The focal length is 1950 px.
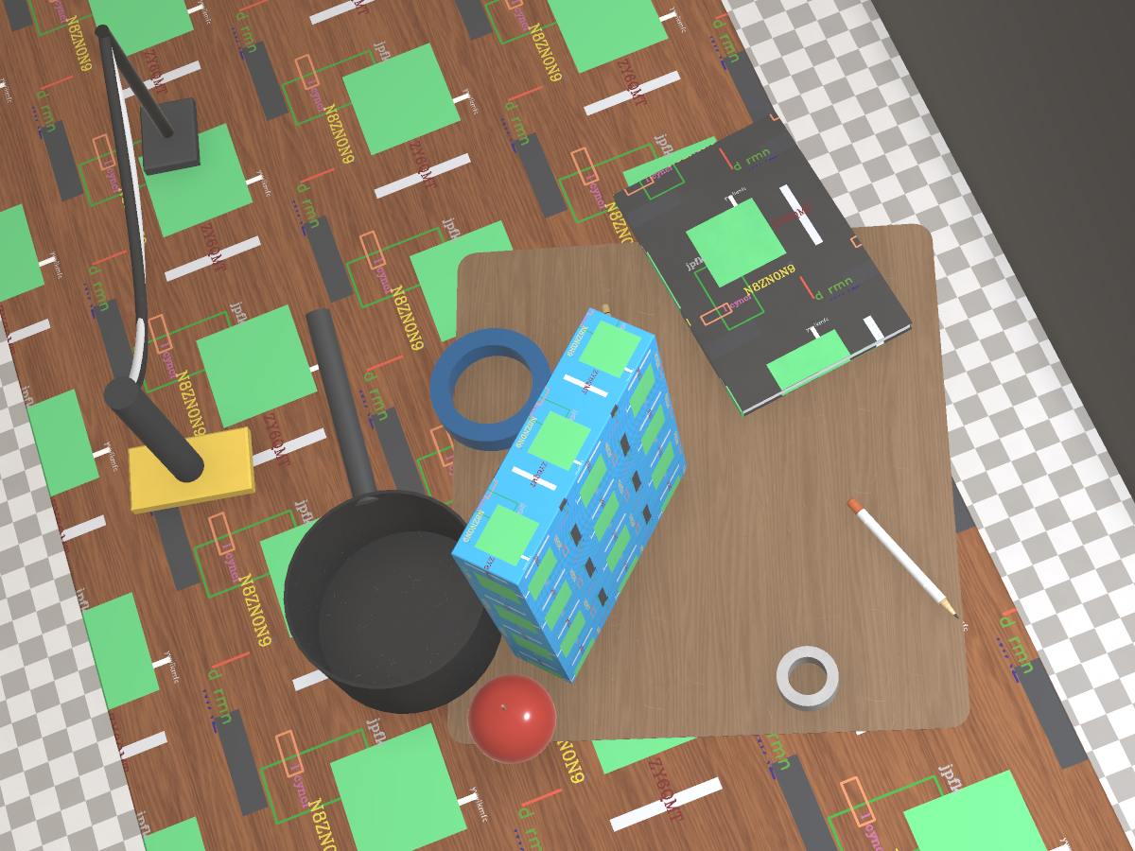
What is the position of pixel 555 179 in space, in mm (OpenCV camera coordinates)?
(-11, -230, 1825)

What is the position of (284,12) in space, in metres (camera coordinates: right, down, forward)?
(-0.281, -0.410, 1.940)

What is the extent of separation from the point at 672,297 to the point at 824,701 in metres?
0.396

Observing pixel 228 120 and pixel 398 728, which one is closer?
pixel 398 728

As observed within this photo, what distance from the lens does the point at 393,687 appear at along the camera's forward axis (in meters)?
1.563

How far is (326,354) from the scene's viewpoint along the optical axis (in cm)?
165.7

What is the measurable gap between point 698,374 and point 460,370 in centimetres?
21.4

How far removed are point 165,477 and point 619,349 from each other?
0.516m

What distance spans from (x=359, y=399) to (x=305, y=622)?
0.229 meters

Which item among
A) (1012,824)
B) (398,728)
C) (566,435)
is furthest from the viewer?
(398,728)

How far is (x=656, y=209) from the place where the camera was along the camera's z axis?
1.782 m

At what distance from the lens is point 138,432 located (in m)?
1.635

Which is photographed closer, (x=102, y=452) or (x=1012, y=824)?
(x=1012, y=824)

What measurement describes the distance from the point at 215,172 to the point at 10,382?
0.791 metres

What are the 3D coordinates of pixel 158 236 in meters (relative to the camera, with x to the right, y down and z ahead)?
(-0.390, -0.180, 1.863)

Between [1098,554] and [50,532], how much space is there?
1.279 m

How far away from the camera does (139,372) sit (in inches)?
64.79

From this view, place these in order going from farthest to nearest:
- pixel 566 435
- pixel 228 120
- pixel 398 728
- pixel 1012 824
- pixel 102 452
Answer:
1. pixel 228 120
2. pixel 102 452
3. pixel 398 728
4. pixel 1012 824
5. pixel 566 435

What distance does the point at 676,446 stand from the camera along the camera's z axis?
1.635 metres

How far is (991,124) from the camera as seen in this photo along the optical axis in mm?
2245

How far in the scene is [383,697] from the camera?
1.593m

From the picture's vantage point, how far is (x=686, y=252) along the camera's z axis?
176.2cm

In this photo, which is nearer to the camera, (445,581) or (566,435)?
(566,435)
